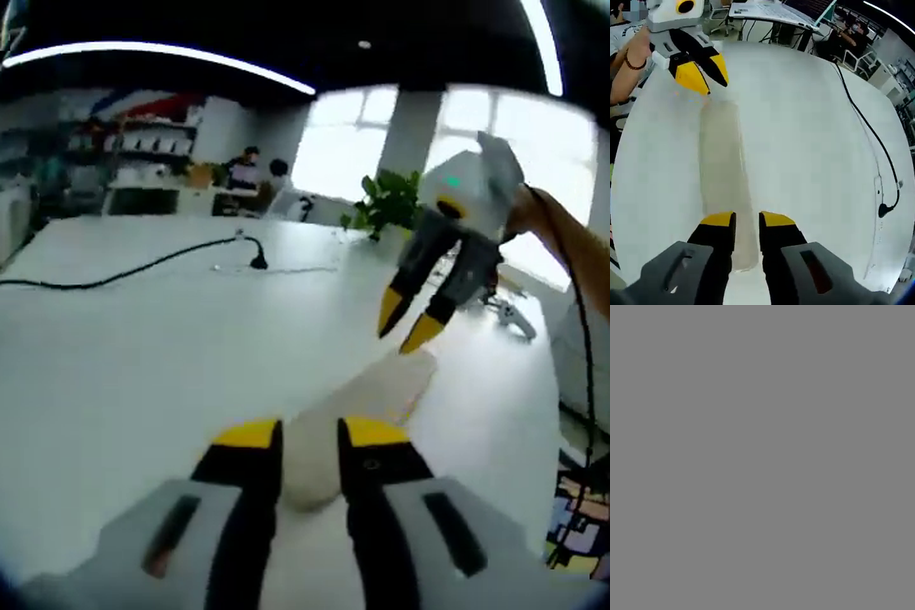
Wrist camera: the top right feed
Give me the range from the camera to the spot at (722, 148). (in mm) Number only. 190
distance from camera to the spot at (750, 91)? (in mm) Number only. 240
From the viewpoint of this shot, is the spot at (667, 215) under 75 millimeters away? No.
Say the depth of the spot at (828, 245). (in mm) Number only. 172
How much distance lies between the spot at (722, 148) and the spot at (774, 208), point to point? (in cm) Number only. 12
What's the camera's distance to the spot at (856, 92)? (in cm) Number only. 35
